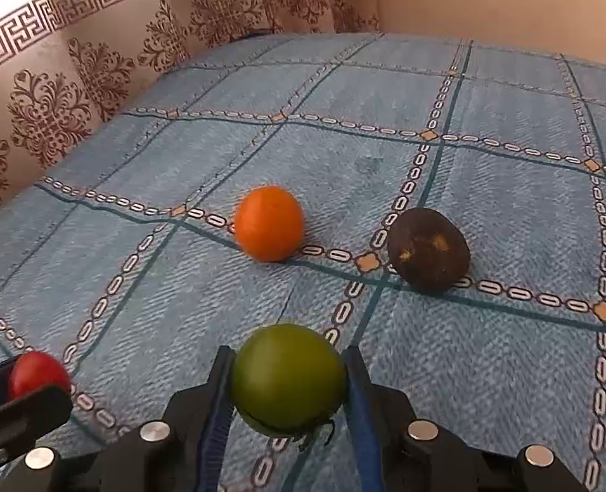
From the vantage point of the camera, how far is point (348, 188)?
0.242 m

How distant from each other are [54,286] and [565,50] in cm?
120.9

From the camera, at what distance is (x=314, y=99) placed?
0.332 metres

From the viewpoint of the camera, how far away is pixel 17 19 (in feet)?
0.915

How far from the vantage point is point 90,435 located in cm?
14.7

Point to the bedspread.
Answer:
(512, 175)

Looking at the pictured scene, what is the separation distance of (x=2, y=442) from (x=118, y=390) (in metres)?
0.077

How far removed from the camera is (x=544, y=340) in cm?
14.6

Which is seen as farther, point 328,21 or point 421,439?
point 328,21

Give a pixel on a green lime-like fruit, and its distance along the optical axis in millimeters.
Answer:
[288,385], 101 millimeters

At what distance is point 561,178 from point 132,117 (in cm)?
40.6

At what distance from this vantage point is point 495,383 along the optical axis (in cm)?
13.9

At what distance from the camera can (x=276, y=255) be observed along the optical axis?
0.200m

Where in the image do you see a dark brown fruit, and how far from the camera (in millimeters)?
[428, 250], 168 millimeters

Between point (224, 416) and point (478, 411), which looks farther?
point (478, 411)

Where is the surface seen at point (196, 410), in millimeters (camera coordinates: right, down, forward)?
(-25, 40, 86)

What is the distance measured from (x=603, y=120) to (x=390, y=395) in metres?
0.324

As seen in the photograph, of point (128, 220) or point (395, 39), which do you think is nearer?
point (128, 220)

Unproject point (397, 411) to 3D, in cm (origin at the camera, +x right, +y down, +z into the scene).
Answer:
(2.4, 4.1, 8.9)

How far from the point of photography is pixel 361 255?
0.657ft
